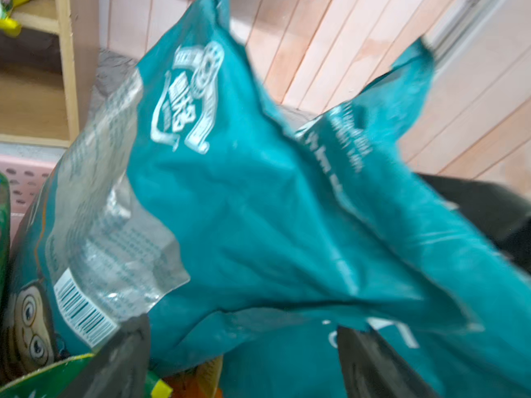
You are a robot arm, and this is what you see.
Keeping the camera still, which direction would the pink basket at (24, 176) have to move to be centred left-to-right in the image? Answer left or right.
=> Right
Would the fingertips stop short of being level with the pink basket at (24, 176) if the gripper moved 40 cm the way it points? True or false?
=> False
